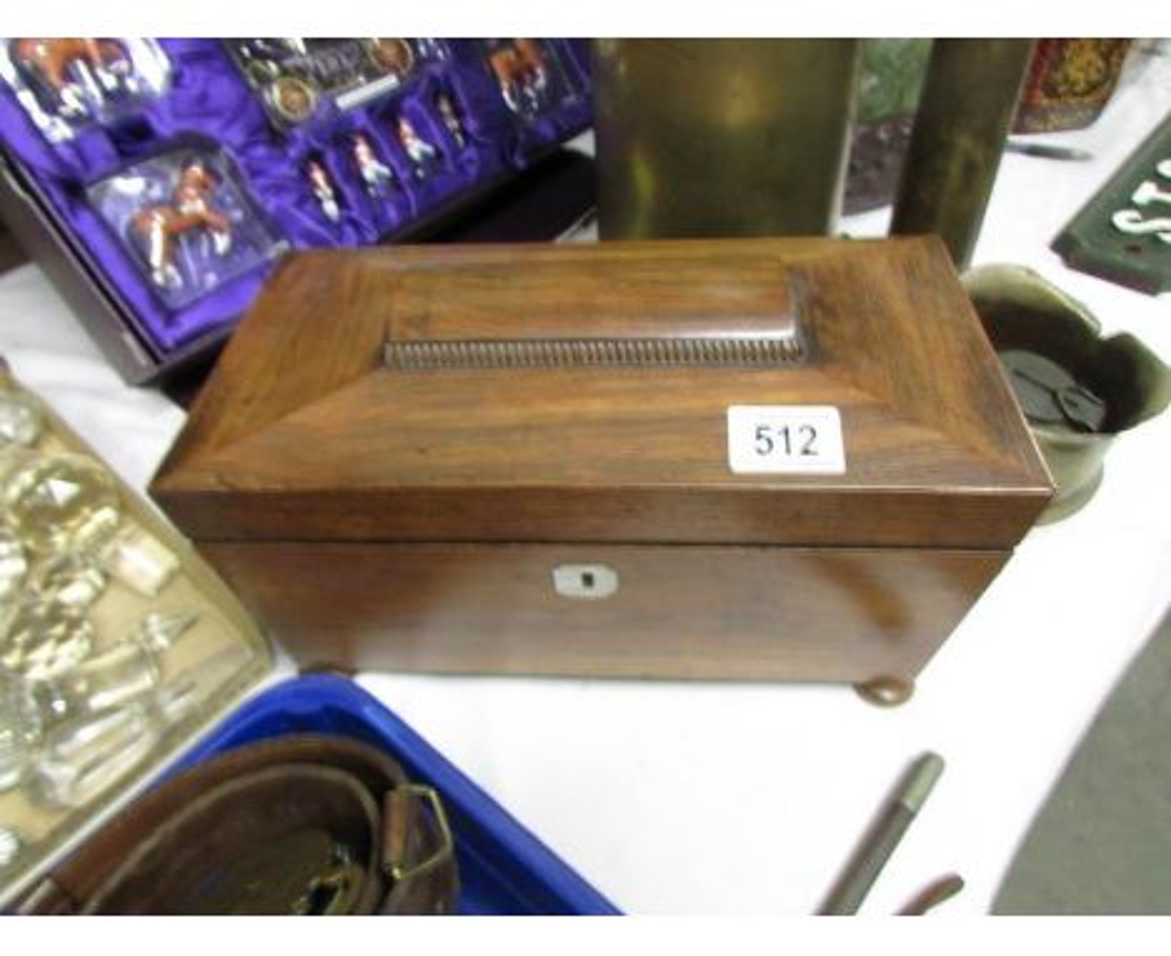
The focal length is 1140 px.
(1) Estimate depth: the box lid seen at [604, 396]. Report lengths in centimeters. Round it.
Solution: Its depth is about 41 centimeters.
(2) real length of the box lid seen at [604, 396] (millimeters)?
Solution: I'd guess 290 millimeters.
